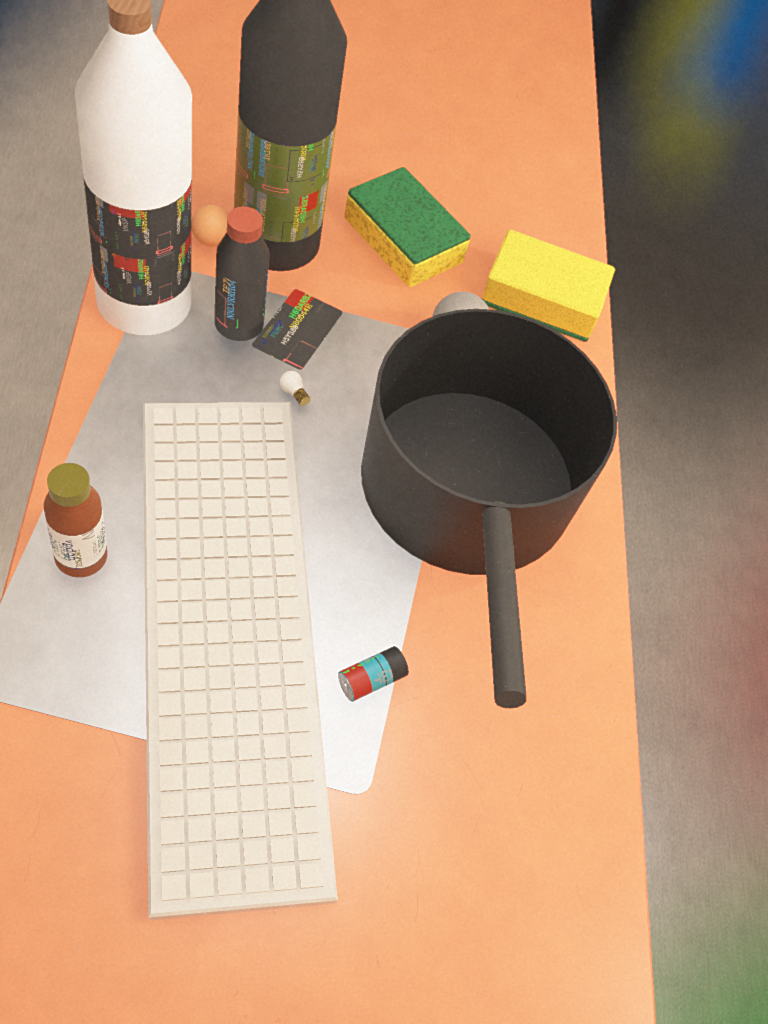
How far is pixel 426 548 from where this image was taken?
933 mm

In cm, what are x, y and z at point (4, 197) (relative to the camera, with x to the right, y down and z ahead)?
(-69.8, -57.8, 205.5)

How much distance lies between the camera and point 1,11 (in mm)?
2322

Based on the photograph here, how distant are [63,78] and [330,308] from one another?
57.74 inches

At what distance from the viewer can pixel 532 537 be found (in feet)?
2.985

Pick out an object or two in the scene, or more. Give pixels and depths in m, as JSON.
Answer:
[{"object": "bottle", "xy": [75, 521], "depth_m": 0.828}]

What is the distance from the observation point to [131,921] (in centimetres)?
77.0

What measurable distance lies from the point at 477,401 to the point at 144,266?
0.324 m

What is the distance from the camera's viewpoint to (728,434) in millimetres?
2013

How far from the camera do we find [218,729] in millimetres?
831

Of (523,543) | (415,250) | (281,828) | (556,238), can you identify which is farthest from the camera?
(556,238)

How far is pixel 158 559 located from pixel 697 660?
111.3 centimetres

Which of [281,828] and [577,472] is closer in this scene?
[281,828]

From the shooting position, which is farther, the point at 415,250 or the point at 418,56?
the point at 418,56

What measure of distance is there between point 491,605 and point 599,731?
0.177 metres

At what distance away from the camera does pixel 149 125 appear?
0.839m

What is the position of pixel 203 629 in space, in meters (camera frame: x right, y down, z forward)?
(-0.141, 0.092, 0.874)

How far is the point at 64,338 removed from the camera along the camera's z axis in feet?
6.258
